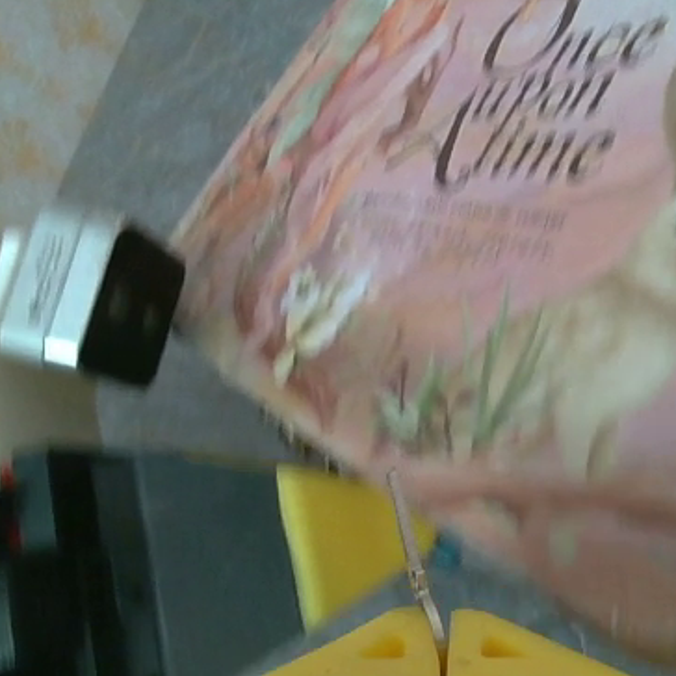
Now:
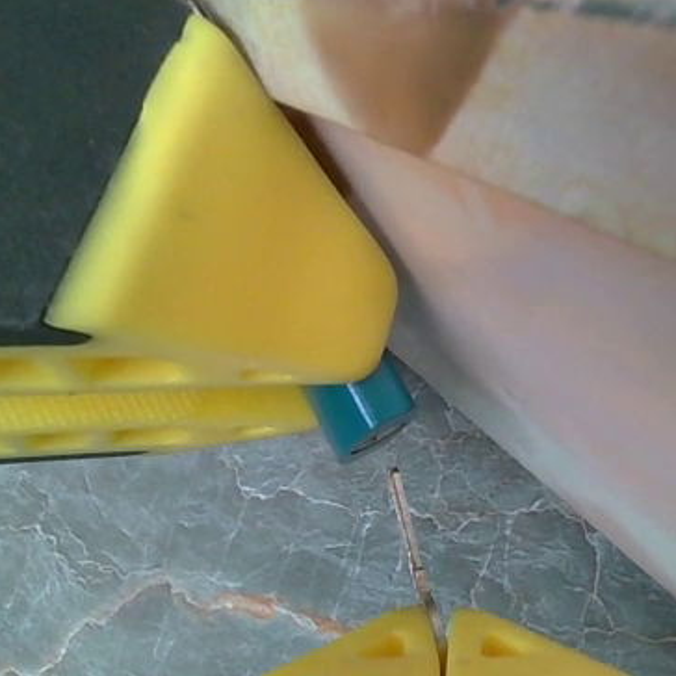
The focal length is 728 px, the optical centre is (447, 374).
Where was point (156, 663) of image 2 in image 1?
out of view
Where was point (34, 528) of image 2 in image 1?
out of view
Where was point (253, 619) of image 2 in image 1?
out of view
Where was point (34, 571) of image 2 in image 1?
out of view
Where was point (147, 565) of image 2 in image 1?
out of view
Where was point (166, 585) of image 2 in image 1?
out of view
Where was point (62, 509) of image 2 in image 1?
out of view
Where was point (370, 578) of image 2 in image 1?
out of view
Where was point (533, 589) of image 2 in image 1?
hidden
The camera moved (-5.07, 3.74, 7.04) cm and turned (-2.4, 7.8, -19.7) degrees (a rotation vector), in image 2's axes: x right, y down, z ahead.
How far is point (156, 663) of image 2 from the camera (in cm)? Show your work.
In image 1: out of view, so can't triangulate
Depth ≈ 18.6 cm
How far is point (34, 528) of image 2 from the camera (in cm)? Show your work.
In image 1: out of view, so can't triangulate
Depth ≈ 22.2 cm
